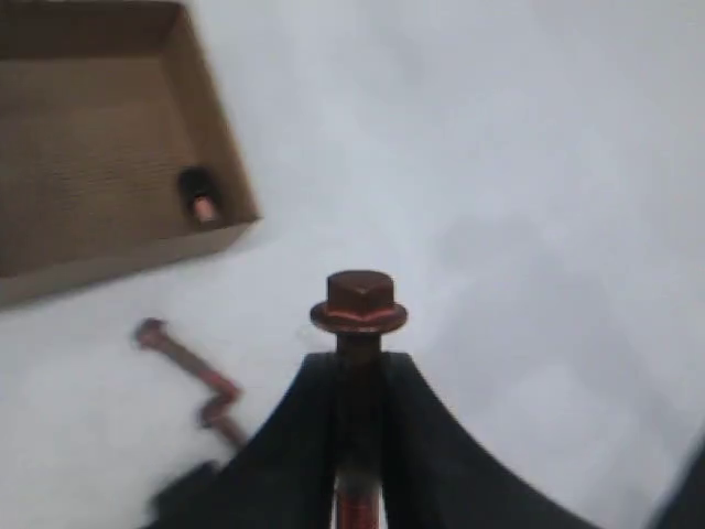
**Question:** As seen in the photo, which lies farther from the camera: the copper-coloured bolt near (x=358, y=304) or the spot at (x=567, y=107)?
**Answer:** Farther: the spot at (x=567, y=107)

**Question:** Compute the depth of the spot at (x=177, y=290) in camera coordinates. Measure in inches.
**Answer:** Looks like 10.6 in.

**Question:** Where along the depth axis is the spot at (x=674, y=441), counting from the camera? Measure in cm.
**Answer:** About 36.3 cm from the camera.

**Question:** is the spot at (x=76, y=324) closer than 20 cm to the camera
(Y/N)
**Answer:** N

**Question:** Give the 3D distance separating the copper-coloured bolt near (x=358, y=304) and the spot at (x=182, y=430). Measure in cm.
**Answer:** The distance is about 20.0 cm.

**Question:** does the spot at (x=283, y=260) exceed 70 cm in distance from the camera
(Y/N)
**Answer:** N

